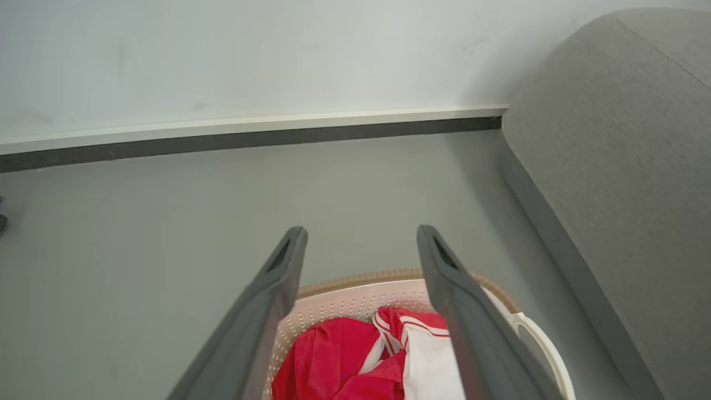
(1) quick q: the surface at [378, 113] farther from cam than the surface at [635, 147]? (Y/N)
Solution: Y.
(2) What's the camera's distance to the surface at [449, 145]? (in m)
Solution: 0.636
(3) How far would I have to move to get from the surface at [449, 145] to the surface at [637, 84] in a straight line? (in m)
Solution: 0.352
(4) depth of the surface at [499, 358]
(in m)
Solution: 0.058
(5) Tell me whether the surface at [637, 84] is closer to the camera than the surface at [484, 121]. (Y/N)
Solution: Y.
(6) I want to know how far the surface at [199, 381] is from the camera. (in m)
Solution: 0.052
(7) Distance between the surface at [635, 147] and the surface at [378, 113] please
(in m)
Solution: 0.408
